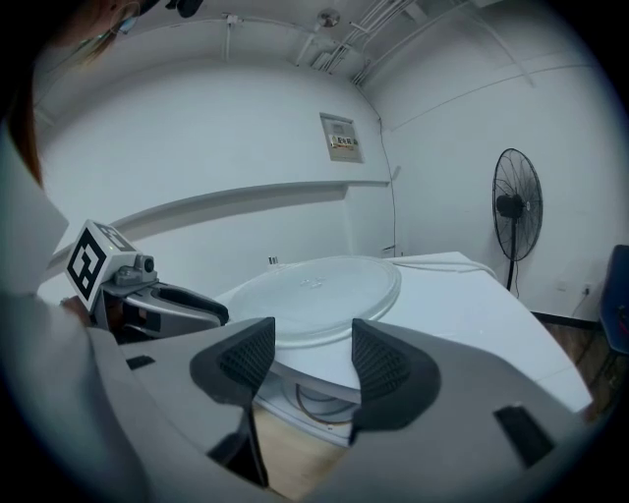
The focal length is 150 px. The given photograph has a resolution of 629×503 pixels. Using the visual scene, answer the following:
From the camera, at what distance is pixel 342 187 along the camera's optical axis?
1466 mm

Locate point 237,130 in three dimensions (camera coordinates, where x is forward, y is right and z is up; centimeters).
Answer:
(87.6, -59.4, 90.7)

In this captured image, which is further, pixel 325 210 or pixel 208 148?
pixel 325 210

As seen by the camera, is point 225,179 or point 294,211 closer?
point 225,179

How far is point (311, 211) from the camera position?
52.93 inches

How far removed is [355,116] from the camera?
53.68 inches

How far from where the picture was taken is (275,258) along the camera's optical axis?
382 millimetres

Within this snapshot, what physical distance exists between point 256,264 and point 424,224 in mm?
1706

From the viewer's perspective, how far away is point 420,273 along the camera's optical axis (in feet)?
0.593

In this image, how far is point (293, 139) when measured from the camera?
1080 millimetres

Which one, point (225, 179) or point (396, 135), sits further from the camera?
point (396, 135)

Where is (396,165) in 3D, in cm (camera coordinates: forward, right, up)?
(148.5, 95.3, 98.2)

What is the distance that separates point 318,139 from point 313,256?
1.103 meters

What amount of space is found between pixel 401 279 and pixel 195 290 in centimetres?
131.7

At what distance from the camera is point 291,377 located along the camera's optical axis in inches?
4.26

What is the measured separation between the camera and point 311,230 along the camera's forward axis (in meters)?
1.354

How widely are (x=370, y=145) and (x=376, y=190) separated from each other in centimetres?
53.3
